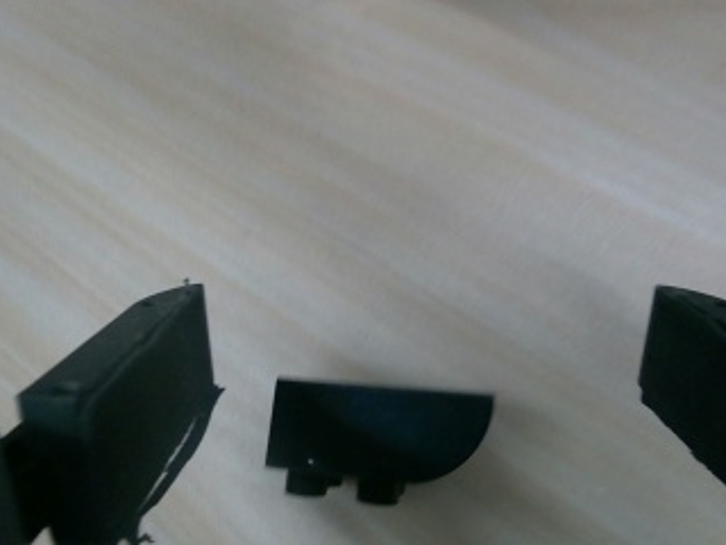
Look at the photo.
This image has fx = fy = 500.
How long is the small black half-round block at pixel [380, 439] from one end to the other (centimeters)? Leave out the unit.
4.4
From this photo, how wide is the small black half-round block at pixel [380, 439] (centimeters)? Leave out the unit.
2.6
